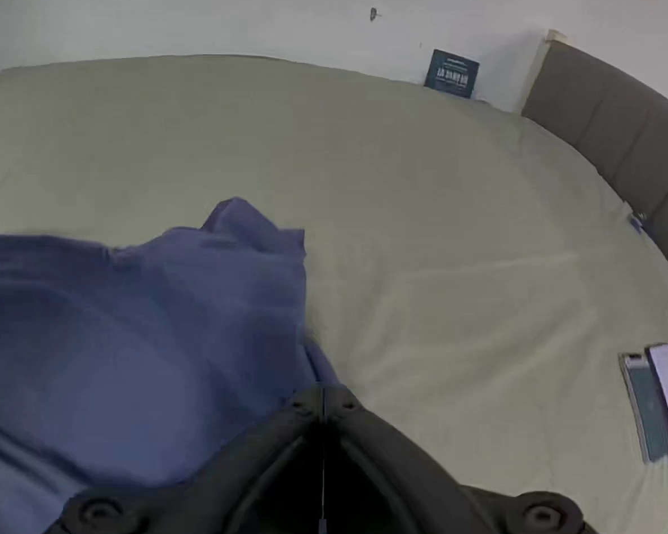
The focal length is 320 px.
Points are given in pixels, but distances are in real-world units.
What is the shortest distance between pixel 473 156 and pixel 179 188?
48.0 cm

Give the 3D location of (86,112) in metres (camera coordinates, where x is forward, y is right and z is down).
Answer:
(0.407, -0.437, -0.264)

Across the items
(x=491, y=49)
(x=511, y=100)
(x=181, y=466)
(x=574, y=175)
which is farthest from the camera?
(x=511, y=100)

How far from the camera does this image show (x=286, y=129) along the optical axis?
0.452 meters

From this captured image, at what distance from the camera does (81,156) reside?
0.323m

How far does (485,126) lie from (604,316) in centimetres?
52.8

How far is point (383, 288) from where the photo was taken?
11.25 inches

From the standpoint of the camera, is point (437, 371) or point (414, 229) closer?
point (437, 371)

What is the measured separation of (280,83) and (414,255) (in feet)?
1.723

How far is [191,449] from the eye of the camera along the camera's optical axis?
0.166 m

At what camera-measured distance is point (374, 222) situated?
1.121ft

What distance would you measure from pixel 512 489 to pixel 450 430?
0.075m

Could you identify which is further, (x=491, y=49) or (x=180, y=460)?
(x=491, y=49)

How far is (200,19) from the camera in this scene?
698 millimetres

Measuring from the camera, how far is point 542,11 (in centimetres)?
67.3

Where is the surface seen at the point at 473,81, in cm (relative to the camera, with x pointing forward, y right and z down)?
(89.4, 47.8, -61.9)

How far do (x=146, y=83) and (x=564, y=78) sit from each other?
3.655 ft

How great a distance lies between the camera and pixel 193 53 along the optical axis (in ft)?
2.523

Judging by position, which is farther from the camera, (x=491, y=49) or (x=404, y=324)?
(x=491, y=49)

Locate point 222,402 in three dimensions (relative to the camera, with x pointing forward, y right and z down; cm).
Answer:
(18.6, -7.0, 8.7)

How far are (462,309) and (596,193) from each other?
1.710 feet

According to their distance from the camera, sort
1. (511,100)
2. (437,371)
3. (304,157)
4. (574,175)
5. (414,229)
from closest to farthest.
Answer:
(437,371), (414,229), (304,157), (574,175), (511,100)

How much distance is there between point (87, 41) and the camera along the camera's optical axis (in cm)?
65.6
